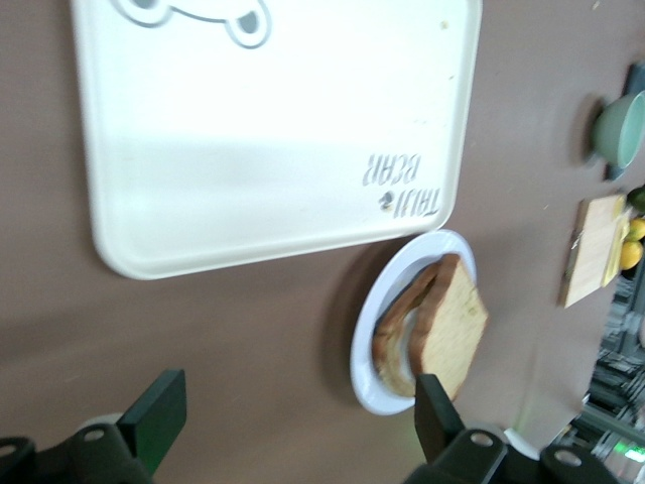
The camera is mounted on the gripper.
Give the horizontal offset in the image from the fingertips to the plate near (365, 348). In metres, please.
0.050 to the right
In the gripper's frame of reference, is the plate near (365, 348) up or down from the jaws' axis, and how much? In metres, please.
0.060 down
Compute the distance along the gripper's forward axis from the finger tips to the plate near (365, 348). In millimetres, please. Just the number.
223
